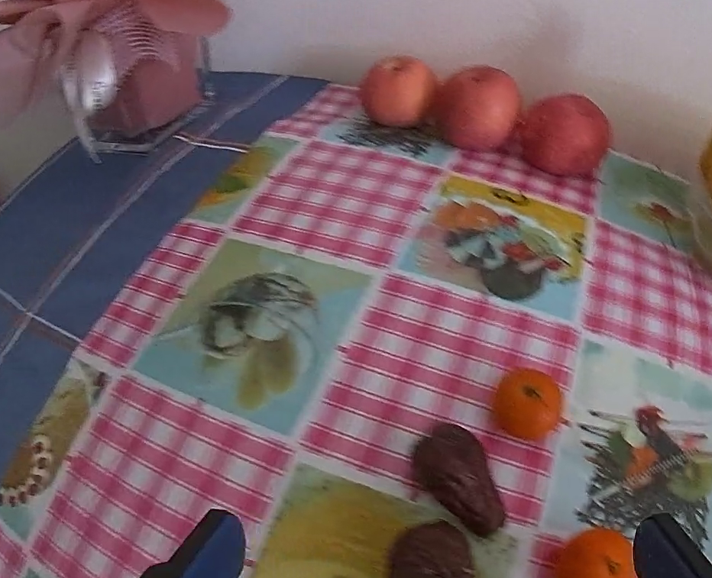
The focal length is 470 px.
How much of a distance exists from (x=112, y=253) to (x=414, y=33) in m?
0.349

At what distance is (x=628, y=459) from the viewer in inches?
8.10

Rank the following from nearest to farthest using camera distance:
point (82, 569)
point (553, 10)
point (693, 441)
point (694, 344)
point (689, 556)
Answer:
point (689, 556) < point (82, 569) < point (693, 441) < point (694, 344) < point (553, 10)

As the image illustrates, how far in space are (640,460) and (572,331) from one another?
0.088m

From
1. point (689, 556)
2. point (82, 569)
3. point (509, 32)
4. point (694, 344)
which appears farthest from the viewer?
point (509, 32)

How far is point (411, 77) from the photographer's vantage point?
39.0cm

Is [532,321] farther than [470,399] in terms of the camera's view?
Yes

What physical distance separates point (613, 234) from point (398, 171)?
0.571 ft

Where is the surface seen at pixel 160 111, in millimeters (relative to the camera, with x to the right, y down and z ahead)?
(-202, -186, 429)

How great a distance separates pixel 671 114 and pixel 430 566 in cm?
44.1

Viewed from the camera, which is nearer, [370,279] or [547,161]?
[370,279]

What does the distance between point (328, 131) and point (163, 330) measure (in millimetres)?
236

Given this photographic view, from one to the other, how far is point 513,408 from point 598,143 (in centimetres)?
25.5

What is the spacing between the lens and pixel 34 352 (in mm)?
279

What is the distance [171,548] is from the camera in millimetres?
192

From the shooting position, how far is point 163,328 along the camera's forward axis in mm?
281

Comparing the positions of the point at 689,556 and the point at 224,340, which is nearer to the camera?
the point at 689,556

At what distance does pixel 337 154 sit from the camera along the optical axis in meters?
0.388

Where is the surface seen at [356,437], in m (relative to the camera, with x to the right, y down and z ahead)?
(-0.001, 0.074, 0.227)

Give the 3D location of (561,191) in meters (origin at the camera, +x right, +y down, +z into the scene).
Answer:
(0.167, -0.087, 0.360)

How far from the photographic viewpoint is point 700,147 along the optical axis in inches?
14.12

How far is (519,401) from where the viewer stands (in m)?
0.207

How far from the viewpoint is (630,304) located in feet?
0.884
